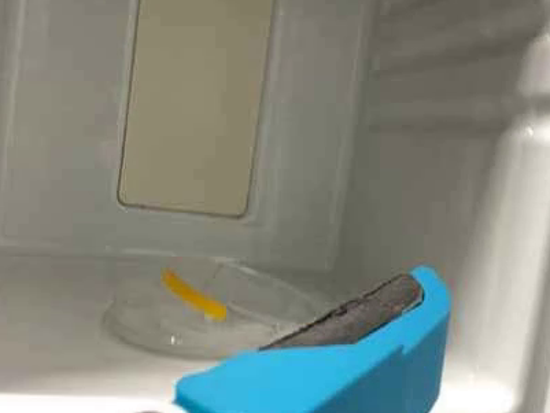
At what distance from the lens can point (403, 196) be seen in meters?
0.405

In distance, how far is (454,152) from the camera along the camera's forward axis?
345 millimetres

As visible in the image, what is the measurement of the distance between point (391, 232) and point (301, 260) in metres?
0.100

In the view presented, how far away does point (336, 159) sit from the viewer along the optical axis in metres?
0.489

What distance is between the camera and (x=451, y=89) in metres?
0.356

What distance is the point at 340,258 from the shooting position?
49.1cm

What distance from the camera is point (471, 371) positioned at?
0.982 ft

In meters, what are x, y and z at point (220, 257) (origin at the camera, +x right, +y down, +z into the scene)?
(-0.042, 0.039, 0.486)

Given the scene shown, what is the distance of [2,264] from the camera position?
0.422 meters

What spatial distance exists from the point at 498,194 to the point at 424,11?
16.2 cm

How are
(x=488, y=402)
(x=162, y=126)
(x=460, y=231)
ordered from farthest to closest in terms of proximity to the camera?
(x=162, y=126)
(x=460, y=231)
(x=488, y=402)

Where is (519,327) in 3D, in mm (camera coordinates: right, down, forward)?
(110, 55, 271)

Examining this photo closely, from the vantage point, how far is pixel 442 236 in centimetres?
34.9

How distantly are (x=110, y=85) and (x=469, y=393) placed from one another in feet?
1.067

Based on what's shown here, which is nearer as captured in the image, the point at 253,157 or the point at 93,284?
the point at 93,284

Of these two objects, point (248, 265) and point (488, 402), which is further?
point (248, 265)

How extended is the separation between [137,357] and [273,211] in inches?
8.92
